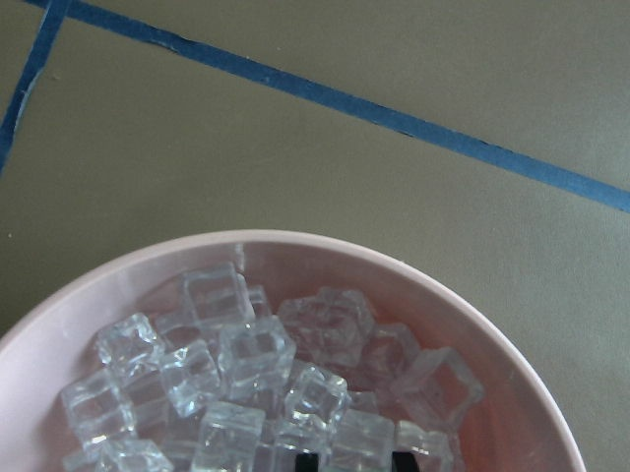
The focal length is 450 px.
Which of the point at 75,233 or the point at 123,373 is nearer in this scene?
the point at 123,373

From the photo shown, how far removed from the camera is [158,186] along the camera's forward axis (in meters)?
0.231

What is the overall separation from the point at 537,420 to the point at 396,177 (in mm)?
130

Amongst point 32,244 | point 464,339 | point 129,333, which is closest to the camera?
point 464,339

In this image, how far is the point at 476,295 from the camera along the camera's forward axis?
0.232 meters

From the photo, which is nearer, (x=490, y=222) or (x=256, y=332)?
(x=256, y=332)

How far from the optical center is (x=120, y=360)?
0.174 metres

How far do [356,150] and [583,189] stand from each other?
0.118m

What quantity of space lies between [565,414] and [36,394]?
0.782ft

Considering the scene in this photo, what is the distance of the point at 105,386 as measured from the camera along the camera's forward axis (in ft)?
0.571

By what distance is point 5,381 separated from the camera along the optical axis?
0.140 m

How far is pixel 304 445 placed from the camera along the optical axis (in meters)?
0.167

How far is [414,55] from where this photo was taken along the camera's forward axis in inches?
9.28

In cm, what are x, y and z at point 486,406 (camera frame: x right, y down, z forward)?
(6.3, 6.4, 16.8)

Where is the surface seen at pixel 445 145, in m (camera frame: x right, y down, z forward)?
(0.066, -0.046, 0.234)

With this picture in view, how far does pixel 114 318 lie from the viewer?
0.561ft

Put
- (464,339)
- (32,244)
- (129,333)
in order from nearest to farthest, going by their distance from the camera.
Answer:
1. (464,339)
2. (129,333)
3. (32,244)

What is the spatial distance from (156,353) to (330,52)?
16.7 cm

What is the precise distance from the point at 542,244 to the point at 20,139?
0.894 feet

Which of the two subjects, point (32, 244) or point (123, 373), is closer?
point (123, 373)

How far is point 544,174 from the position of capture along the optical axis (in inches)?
9.22

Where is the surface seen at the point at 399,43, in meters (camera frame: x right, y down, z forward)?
(0.043, -0.099, 0.236)

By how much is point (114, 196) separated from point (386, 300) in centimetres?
14.8
